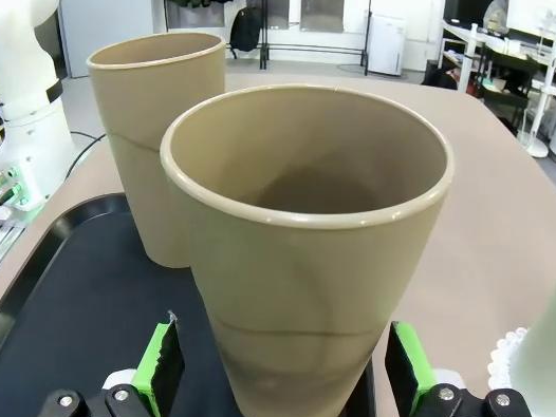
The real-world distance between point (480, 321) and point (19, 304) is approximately 34.5 cm.
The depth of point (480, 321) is 24.3 cm.
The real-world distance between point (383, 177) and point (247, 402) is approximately 11.8 cm.
